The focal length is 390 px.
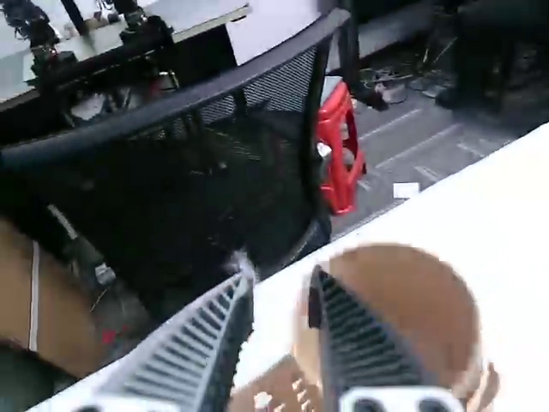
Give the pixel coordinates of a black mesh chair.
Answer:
(197, 172)

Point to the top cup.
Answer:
[403,318]

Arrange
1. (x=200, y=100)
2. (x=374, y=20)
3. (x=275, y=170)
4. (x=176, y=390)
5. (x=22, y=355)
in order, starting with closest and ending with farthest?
(x=176, y=390) < (x=200, y=100) < (x=275, y=170) < (x=22, y=355) < (x=374, y=20)

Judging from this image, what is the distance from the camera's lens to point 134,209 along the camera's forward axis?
1.749ft

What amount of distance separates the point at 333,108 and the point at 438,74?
1201mm

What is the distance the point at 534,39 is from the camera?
165.8 centimetres

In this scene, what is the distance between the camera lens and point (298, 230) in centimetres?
83.0

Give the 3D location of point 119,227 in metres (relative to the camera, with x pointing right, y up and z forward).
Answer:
(-0.219, -0.030, 0.548)

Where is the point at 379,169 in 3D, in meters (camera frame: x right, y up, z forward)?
(0.449, 0.160, 1.669)

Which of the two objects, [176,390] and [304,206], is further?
[304,206]

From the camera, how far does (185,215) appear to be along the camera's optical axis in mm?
601

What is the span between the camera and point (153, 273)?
2.138 feet

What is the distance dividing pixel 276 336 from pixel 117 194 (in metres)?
0.269

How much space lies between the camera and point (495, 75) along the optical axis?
1.859m

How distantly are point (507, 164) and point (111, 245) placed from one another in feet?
1.842

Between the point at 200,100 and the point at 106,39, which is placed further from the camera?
the point at 106,39

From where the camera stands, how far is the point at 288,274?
1.490ft

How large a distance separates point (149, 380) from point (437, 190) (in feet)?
1.601

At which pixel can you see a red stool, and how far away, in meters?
(339, 142), 1.359 meters

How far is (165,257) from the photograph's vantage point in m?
0.641
